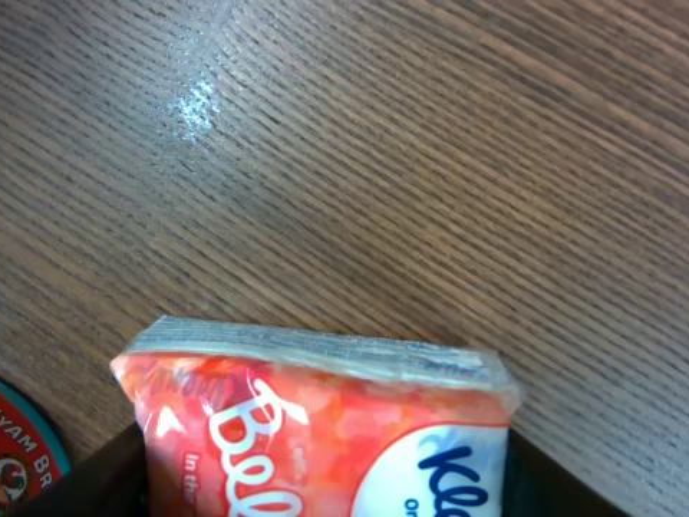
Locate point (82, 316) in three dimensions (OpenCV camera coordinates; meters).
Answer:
(-0.064, 0.014, 0.111)

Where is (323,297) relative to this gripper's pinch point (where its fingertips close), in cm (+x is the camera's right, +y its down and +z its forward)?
(0.0, -2.6, 1.0)

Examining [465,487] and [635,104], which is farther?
[635,104]

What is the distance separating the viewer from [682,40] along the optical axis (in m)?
0.091

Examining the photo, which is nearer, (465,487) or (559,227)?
(465,487)

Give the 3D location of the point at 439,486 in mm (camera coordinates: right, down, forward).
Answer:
(14, 34, 70)

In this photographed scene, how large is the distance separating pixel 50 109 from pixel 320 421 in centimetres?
9.5

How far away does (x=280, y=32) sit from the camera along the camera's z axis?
0.098m

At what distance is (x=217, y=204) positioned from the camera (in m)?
0.104

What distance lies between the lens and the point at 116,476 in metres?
0.064

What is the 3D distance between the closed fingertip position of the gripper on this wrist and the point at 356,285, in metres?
0.031

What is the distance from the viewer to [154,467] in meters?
0.074

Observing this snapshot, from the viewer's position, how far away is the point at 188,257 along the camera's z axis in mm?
106

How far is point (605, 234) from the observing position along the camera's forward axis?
0.097 metres

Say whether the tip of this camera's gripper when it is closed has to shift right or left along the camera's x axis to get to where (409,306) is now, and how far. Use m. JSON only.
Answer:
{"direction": "right", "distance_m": 0.019}

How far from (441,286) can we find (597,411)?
0.139ft

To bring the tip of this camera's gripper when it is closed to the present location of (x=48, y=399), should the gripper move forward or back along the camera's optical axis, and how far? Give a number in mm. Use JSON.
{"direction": "forward", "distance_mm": 20}

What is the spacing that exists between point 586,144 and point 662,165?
0.049 ft

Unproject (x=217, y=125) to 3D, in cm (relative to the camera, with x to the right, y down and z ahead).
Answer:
(-2.8, -3.0, 10.2)

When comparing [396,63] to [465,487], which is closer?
[465,487]

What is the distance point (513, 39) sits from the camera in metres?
0.094

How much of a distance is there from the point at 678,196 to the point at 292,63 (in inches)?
3.26

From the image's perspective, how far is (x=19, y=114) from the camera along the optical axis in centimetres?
10.6

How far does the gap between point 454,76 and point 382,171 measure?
24mm

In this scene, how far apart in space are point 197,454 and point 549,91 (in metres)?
0.093
